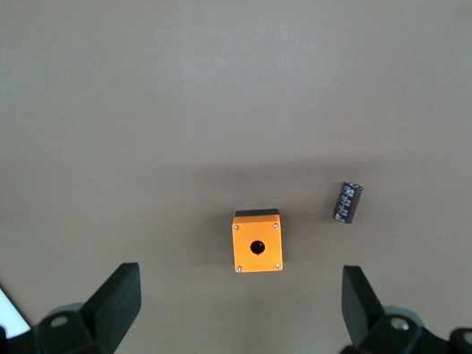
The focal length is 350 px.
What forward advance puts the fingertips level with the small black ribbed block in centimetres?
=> 37.0 centimetres
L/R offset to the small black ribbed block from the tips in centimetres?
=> right: 14.0 centimetres
